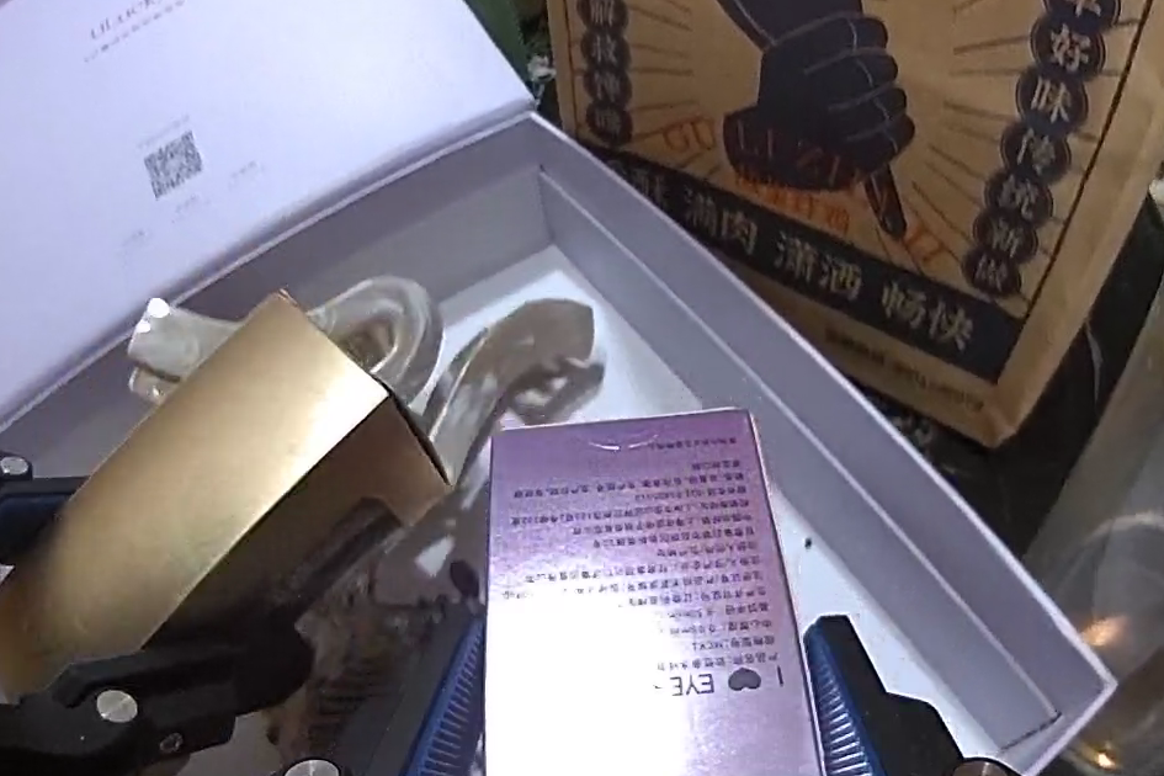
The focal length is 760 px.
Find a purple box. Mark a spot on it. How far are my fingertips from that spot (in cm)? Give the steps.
Where the fingertips would meet: pixel (654, 638), depth ≈ 12.9 cm
Purple box: pixel (652, 742), depth ≈ 10.4 cm
Forward = object depth − fingertip depth = 10.4 − 12.9 = -2.5 cm
Right of the fingertips ≈ 0.0 cm
Down from the fingertips ≈ 0.9 cm
Distance = √(forward² + right² + down²) = √((-2.5)² + 0.0² + 0.9²) = 2.7 cm
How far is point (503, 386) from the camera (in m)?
0.210
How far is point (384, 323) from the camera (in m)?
0.193
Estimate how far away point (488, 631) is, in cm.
11.6
